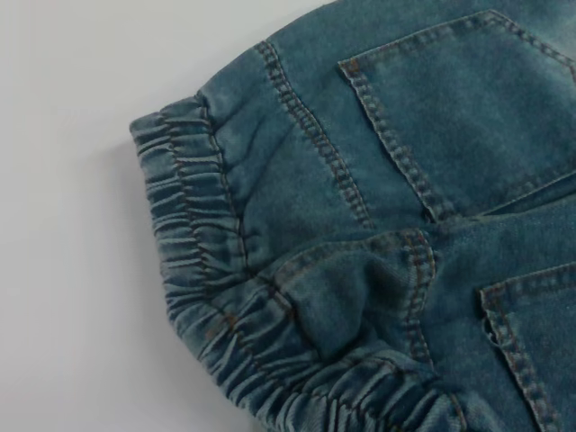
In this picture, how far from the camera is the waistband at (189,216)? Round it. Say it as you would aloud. twenty-eight centimetres
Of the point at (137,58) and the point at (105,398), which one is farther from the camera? the point at (137,58)
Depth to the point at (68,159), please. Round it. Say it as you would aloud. thirty centimetres
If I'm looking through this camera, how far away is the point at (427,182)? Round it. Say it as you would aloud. twenty-nine centimetres
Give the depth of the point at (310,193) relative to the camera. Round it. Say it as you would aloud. twenty-eight centimetres
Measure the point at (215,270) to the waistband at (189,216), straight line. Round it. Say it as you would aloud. three centimetres
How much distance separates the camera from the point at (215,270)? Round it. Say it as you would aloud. twenty-seven centimetres
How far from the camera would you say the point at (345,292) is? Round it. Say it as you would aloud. twenty-five centimetres
